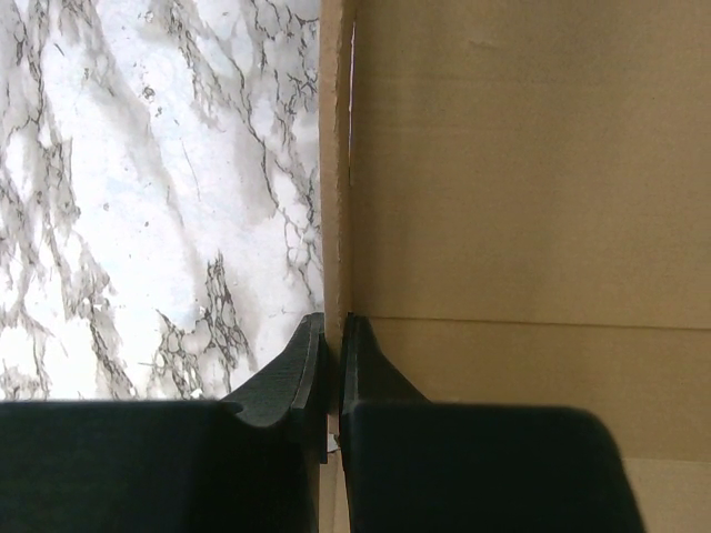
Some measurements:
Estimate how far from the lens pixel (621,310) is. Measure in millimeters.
180 mm
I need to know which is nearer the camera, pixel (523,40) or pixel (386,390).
Pixel (386,390)
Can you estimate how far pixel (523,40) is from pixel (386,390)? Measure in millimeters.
129 mm
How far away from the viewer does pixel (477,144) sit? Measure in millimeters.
161 mm
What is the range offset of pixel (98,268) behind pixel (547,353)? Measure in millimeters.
94 mm
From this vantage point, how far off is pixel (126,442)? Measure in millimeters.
32 mm
